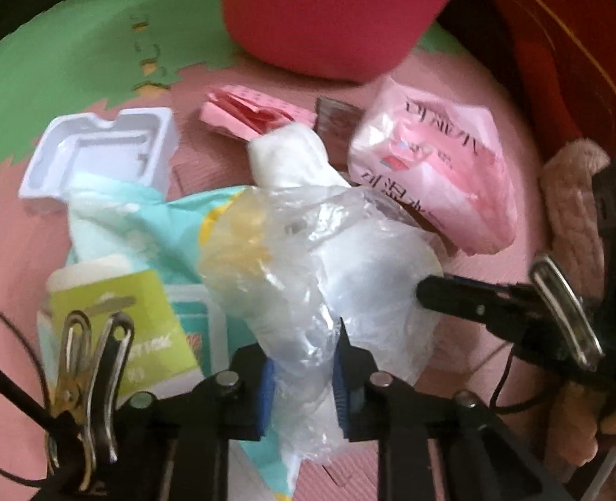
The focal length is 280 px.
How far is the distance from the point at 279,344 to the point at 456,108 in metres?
0.179

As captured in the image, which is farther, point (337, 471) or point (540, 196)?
point (540, 196)

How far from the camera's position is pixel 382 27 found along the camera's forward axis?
16.9 centimetres

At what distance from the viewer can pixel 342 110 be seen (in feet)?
0.739

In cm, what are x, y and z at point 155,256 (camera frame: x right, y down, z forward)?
(-8.0, 0.3, 13.4)

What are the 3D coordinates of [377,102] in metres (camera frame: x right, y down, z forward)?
(0.047, -0.099, 0.168)

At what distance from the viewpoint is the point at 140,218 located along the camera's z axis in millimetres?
125

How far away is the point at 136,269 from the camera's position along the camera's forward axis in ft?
0.414

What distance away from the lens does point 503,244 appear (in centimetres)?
15.9

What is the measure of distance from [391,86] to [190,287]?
185mm

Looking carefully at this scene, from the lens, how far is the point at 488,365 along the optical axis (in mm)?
186

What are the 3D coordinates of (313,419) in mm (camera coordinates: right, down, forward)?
(3, 72, 105)

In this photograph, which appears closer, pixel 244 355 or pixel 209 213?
pixel 244 355

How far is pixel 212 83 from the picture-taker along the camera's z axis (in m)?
0.210

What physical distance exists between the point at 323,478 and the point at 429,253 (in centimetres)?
15.6

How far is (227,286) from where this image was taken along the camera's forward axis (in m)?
0.102

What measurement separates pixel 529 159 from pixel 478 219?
0.281 metres

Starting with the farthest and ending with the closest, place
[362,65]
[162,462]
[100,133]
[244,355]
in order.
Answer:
[362,65] → [100,133] → [244,355] → [162,462]

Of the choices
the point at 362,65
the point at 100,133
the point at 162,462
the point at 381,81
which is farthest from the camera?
the point at 381,81

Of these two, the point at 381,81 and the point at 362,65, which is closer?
the point at 362,65

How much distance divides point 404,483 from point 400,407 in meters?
0.026

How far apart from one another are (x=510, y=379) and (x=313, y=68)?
0.330m

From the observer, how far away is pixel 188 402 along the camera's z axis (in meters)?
0.067
